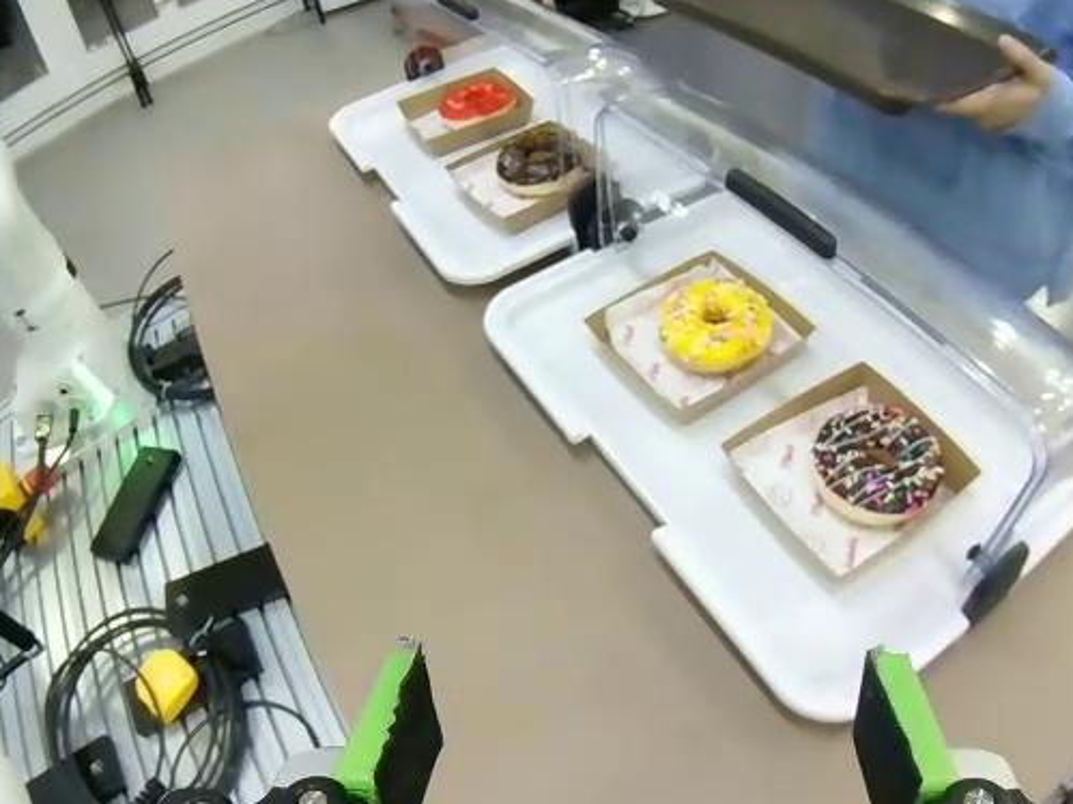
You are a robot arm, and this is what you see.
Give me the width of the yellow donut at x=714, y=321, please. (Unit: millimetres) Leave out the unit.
89
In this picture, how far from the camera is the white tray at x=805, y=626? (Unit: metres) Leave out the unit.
0.487
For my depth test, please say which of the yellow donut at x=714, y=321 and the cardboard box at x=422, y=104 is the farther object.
cardboard box
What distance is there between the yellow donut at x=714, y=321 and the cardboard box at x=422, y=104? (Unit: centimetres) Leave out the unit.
54.7
